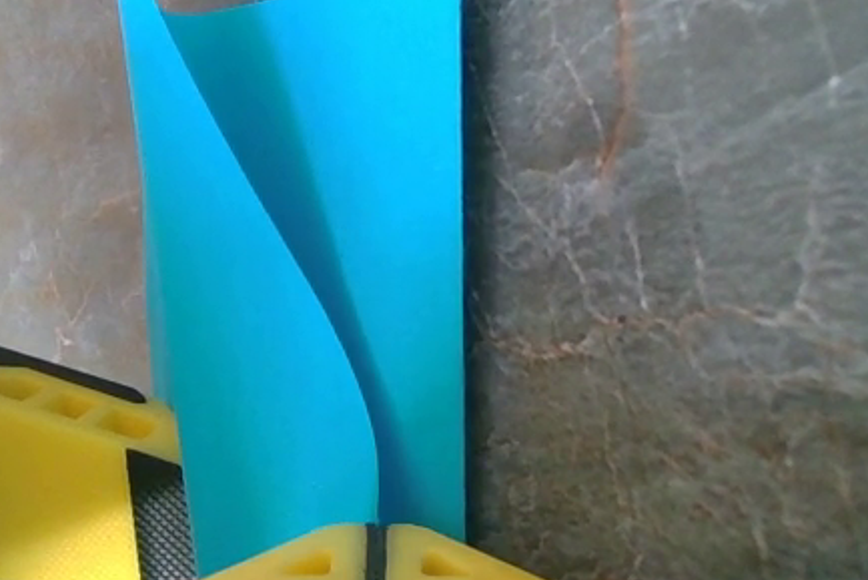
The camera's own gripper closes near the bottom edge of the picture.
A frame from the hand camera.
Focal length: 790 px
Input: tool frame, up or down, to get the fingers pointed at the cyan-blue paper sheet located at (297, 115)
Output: Up.
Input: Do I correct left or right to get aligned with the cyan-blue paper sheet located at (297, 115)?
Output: Left.
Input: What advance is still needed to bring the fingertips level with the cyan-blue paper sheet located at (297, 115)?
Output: Roughly 3.2 centimetres.
